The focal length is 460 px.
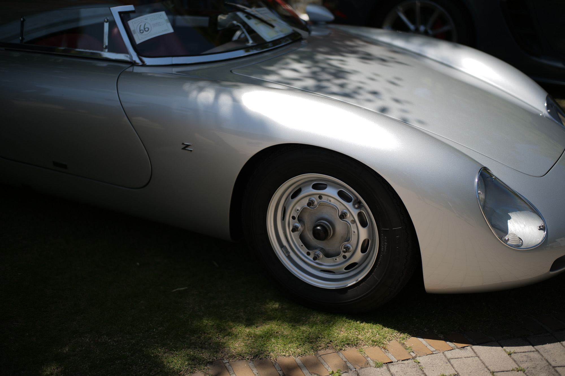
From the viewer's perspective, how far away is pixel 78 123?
2.42m

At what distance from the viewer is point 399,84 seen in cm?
242

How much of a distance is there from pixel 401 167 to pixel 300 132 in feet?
1.48

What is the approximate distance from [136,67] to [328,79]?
1.03m

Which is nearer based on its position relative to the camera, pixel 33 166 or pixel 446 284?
pixel 446 284

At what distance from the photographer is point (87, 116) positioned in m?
2.39

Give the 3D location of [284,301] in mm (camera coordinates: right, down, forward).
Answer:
(11, 594, 2375)

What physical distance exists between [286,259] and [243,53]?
4.04ft

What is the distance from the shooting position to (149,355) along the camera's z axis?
2.04 meters

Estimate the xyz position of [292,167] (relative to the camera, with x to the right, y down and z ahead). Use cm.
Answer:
(4, -9, 206)

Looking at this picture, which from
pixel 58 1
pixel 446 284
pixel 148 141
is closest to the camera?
pixel 446 284

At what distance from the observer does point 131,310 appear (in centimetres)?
230

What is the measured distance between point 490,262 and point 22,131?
98.4 inches

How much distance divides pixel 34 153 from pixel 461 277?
93.0 inches

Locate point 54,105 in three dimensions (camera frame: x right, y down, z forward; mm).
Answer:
(-1221, -446, 2451)

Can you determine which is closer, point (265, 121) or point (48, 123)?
point (265, 121)

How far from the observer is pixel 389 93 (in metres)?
2.30

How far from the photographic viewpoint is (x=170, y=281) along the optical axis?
2.53 meters

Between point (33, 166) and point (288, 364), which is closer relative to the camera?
point (288, 364)

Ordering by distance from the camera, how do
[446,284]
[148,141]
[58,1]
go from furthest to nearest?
1. [58,1]
2. [148,141]
3. [446,284]

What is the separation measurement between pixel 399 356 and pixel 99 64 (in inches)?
84.9

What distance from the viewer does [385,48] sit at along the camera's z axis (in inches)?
119

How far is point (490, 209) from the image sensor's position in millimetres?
1794
